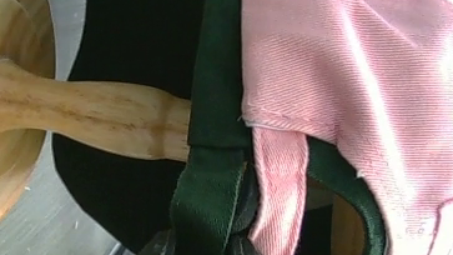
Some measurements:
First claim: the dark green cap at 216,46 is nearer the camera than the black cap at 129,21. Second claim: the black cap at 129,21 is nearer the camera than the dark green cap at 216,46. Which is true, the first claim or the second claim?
The first claim
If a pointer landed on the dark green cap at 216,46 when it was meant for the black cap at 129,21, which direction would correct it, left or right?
Left
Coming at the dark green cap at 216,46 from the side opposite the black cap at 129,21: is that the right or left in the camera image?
Right
